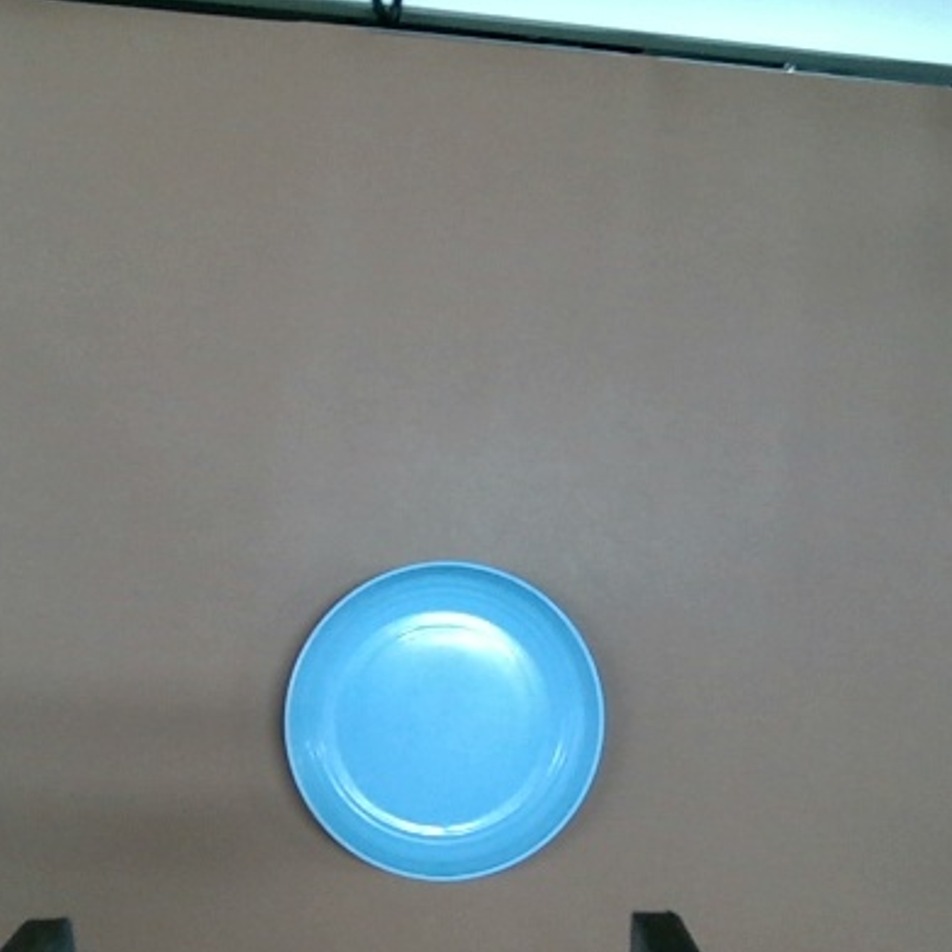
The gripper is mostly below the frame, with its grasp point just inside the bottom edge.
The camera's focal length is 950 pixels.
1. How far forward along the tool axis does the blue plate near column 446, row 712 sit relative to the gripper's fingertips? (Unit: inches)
16.7 in
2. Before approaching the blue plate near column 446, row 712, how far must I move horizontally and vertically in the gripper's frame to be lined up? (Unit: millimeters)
33 mm to the right, 71 mm down
